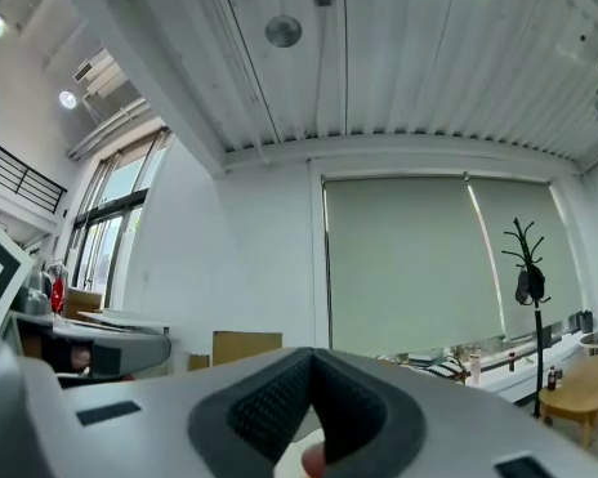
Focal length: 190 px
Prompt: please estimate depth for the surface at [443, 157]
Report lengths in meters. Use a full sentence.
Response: Relative to the camera, the surface at [443, 157] sits at a depth of 1.83 m.

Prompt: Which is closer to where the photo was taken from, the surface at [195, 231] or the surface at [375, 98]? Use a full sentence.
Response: Of the surface at [195, 231] and the surface at [375, 98], the lower depth value goes to the surface at [375, 98].

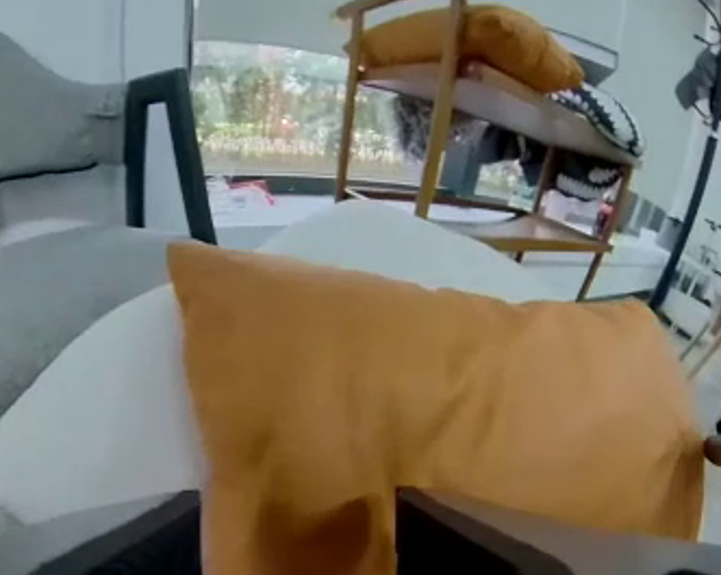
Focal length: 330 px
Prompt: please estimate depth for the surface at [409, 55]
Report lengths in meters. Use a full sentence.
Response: Relative to the camera, the surface at [409, 55] sits at a depth of 0.45 m.

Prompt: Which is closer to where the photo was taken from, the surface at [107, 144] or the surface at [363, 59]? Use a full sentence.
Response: Of the surface at [107, 144] and the surface at [363, 59], the lower depth value goes to the surface at [107, 144].

